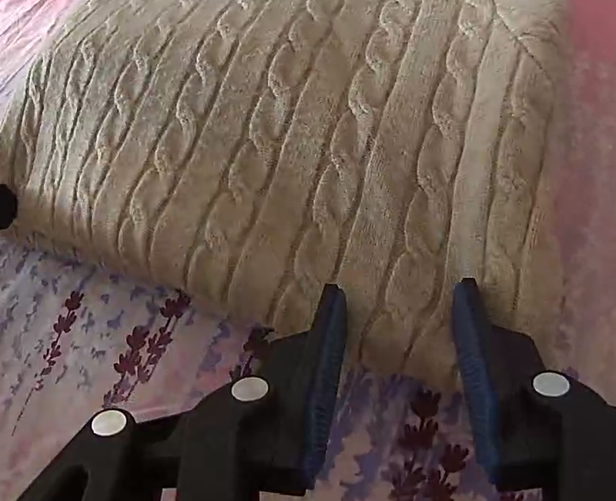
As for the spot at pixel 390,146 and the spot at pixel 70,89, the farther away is the spot at pixel 70,89.
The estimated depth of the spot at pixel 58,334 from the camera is 173 mm.
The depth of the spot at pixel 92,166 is 152 mm.
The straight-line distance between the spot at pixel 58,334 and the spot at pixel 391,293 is 137 mm.
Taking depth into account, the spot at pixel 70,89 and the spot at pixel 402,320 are 152 mm apart.
